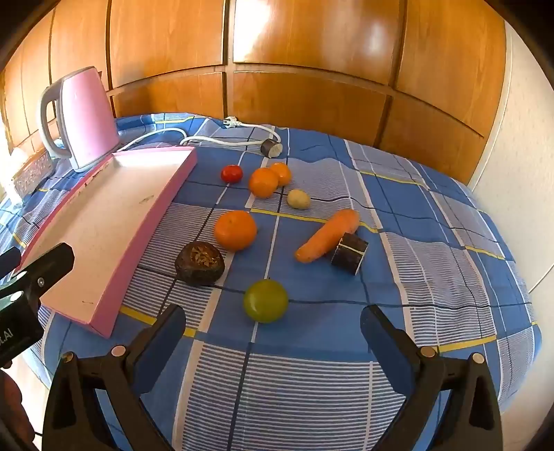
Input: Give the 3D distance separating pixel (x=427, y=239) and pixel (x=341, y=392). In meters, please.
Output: 0.234 m
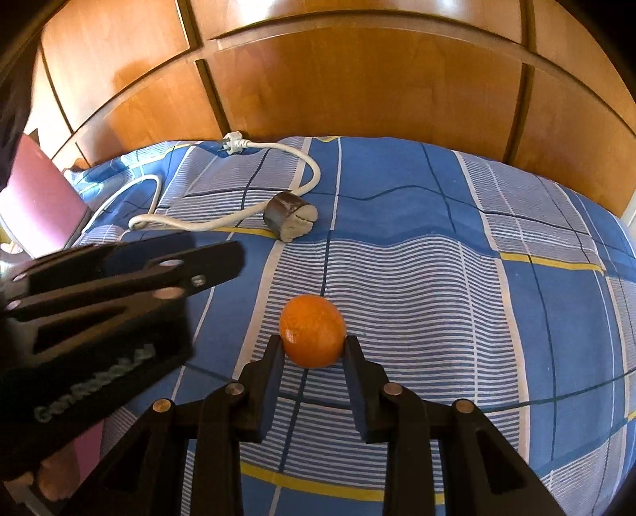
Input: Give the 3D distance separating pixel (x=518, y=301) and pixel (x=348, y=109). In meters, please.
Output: 0.258 m
